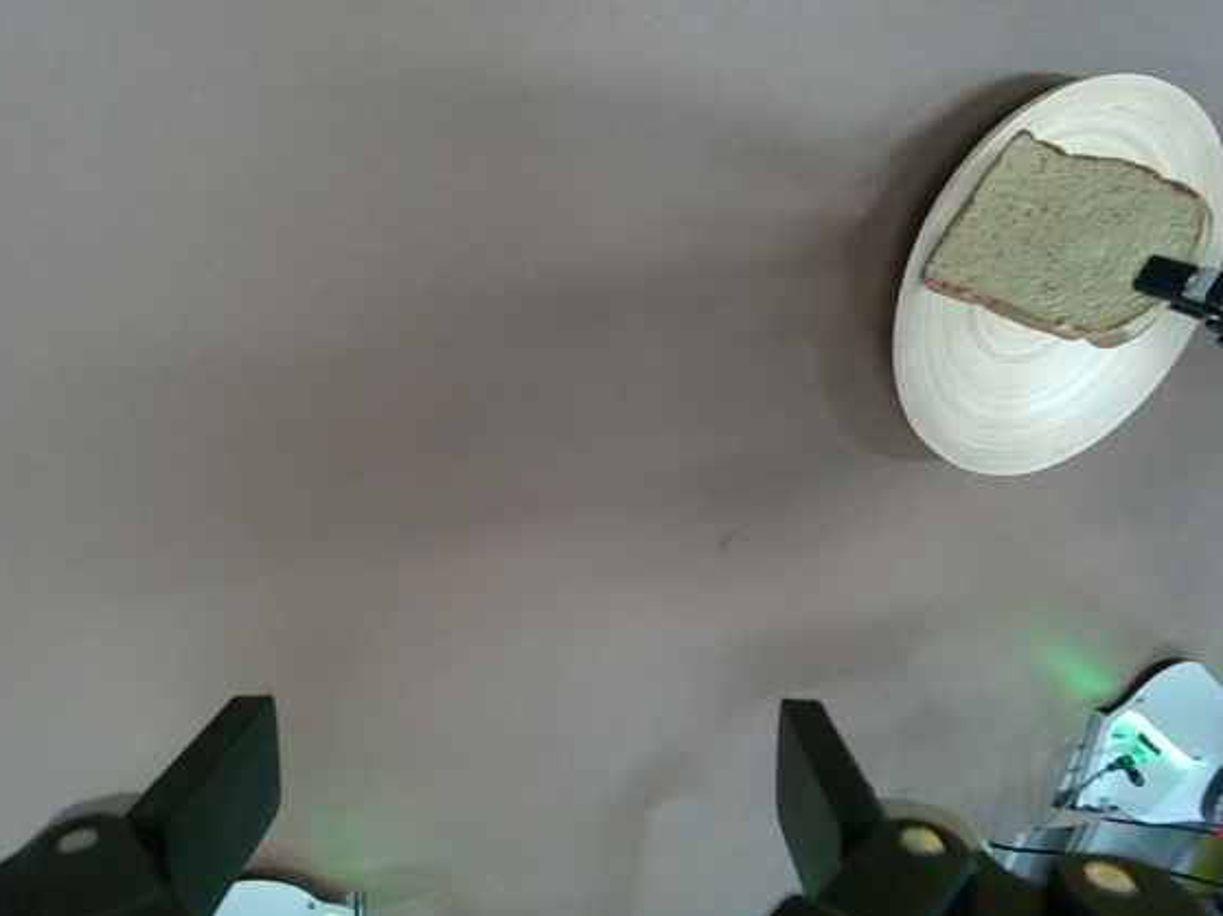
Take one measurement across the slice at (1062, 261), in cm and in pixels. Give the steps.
Actual size ~ 11.7 cm
Endpoints: (1037, 328), (1102, 158)
Apparent size = sqrt((1102 - 1037)**2 + (328 - 158)**2) = 182 px
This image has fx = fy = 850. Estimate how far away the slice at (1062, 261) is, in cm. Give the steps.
Depth = focal length * actual size / apparent size = 850 * 11.7 / 182 = 54.6 cm
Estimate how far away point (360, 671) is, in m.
0.596
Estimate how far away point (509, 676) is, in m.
0.647
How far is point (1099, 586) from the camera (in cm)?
88.6
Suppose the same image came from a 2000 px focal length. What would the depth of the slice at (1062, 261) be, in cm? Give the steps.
Depth = focal length * actual size / apparent size = 2000 * 11.7 / 182 = 128.6 cm
